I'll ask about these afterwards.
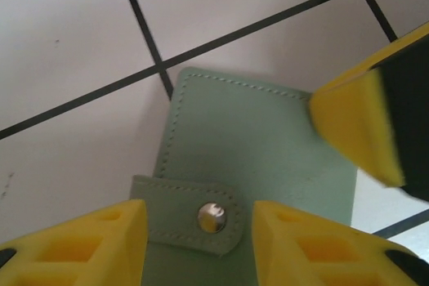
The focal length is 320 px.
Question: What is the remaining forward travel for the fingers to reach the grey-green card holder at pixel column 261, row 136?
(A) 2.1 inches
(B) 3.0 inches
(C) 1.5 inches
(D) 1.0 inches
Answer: C

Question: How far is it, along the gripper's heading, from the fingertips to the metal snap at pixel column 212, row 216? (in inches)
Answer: 0.6 inches

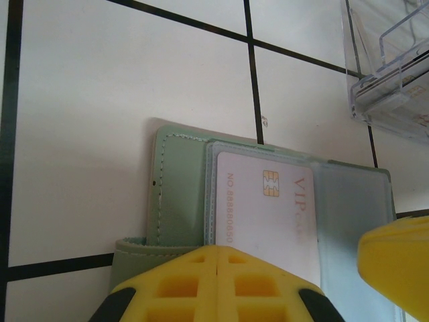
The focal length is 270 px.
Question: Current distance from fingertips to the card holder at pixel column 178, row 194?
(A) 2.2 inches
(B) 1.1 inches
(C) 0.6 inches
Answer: B

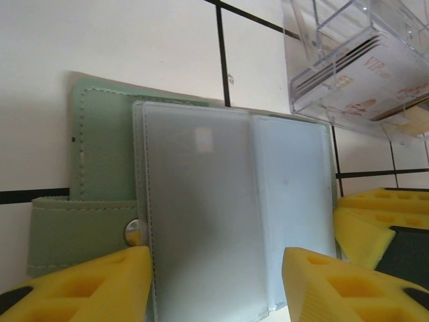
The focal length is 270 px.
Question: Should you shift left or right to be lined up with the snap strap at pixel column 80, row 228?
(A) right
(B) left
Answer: B

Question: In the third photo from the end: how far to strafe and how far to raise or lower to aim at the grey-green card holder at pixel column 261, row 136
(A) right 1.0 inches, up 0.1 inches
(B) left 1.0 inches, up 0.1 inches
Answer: A

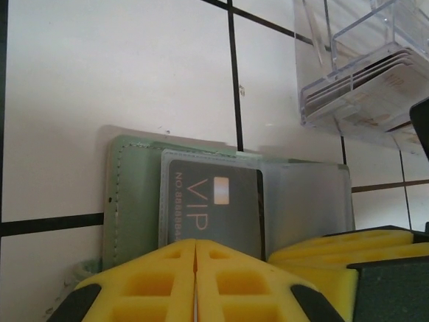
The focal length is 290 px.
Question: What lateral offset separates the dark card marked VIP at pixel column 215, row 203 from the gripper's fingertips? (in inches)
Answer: right 0.3 inches

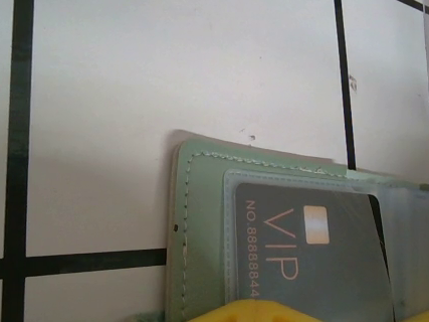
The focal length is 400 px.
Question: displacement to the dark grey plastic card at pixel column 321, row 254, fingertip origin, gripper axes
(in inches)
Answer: right 0.8 inches, up 0.0 inches, forward 1.0 inches

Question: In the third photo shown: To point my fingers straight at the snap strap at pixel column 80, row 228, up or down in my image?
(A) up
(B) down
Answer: A

